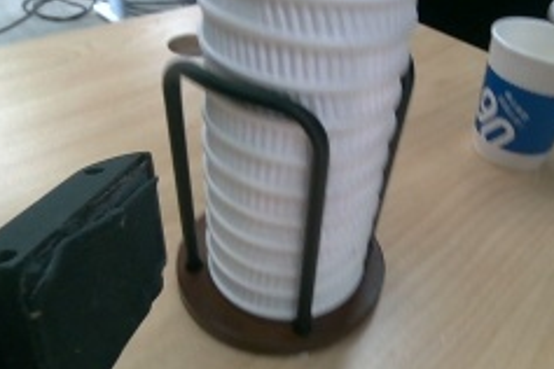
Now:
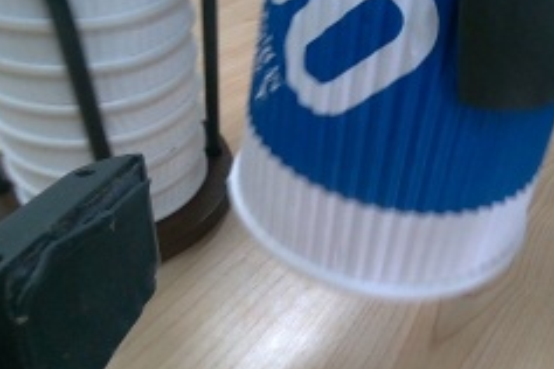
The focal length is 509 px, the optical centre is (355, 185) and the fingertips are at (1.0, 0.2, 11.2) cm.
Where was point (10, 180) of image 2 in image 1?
[203, 260]
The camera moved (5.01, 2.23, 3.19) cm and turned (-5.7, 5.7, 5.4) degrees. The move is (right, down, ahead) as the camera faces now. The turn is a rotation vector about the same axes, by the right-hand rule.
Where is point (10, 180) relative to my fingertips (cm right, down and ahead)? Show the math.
In image 1: (203, 260)
Lens distortion: small
Corrected for the turn = (203, 260) rotated by (5.7, -5.7, -5.4) degrees = (154, 227)
Disparity in x = 154 - 10 = 144 px
Pixels from centre = 154 - 355 = -201 px
Depth = (focal length * move right - pixels from centre * move ahead) / disparity = (509 * 5.01 - (-201) * 3.19) / 144 = (2550.09 - (-641.19)) / 144 = 3191.28 / 144 = 22.2 cm
Right of the camera ~ -15.2 cm
Down from the camera ~ -0.2 cm
Offset = (right, down, depth) - fingertips = (-15.2, -0.2, 22.2) - (1.0, 0.2, 11.2) = (-16.2, -0.4, 11.0) cm
Between the fingers? no
